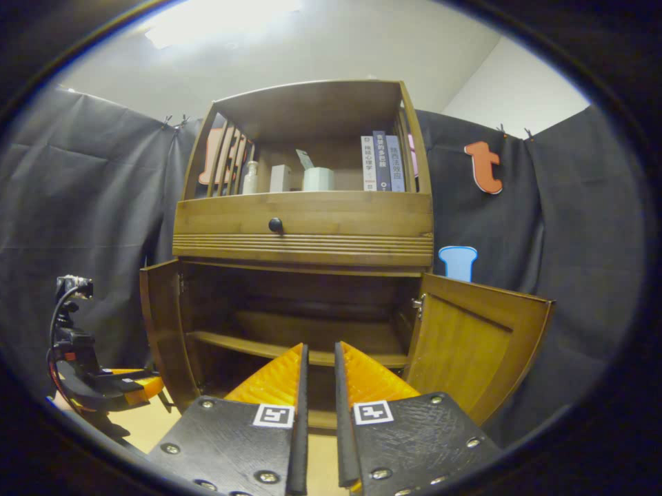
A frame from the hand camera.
(1) How much extra depth does the spot at (x=387, y=304) have over the spot at (x=353, y=95)?
Solution: Depth difference is 0.179 metres.
(2) How much extra depth does the spot at (x=314, y=331) have over the spot at (x=376, y=350)?
Solution: Depth difference is 0.112 metres.
(3) How much extra depth does the spot at (x=452, y=158) have over the spot at (x=351, y=253)?
Solution: Depth difference is 0.362 metres.
(4) How far off is the spot at (x=211, y=244) from whoever took this picture?
Solution: It's 0.356 metres away.
